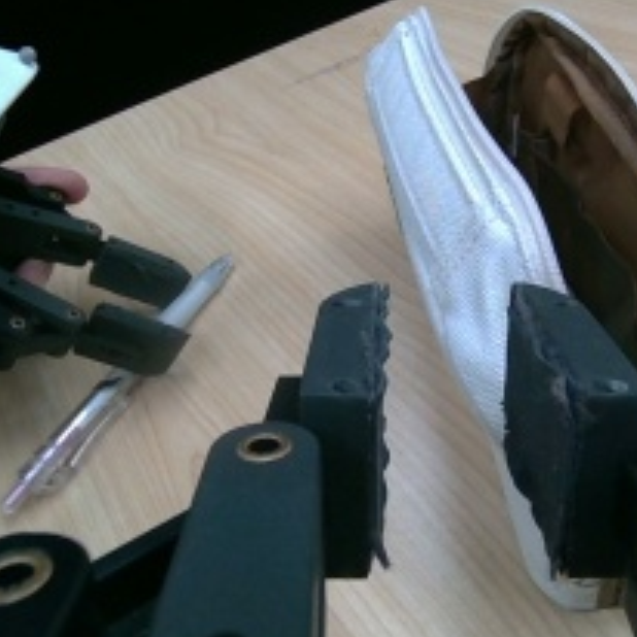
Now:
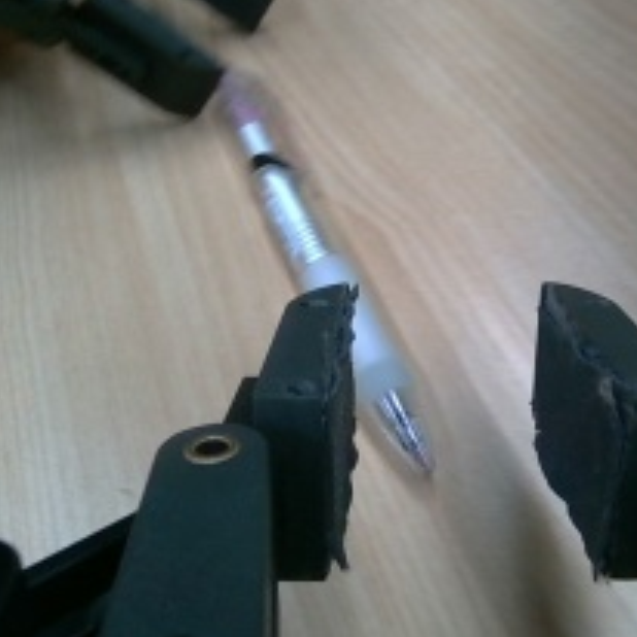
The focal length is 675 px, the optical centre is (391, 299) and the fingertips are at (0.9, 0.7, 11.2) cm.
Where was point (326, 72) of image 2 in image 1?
[197, 356]
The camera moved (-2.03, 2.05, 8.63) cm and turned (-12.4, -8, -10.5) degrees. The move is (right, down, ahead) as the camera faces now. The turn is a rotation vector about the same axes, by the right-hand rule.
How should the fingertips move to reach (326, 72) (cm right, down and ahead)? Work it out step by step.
Match in image 1: (197, 356)
Lens distortion: small
Corrected for the turn = (197, 356) rotated by (12.4, 8, 10.5) degrees = (300, 183)
Parallax in y = 183 - 72 = 111 px
Pixels from centre = 183 - 299 = -116 px
Depth = (focal length · move down - pixels from centre · move ahead) / parallax = (675 · 2.05 - (-116) · 8.63) / 111 = (1383.75 - (-1001.08)) / 111 = 2384.83 / 111 = 21.5 cm
Right of the camera = (x - centre x) · depth / focal length = (326 - 391) · 21.5 / 675 = -2.1 cm
Down from the camera = (y - centre y) · depth / focal length = (72 - 299) · 21.5 / 675 = -7.2 cm
From the fingertips = (right, down, depth) - fingertips = (-2.1, -7.2, 21.5) - (0.9, 0.7, 11.2) = (-3.0, -7.9, 10.3) cm
Between the fingers? no
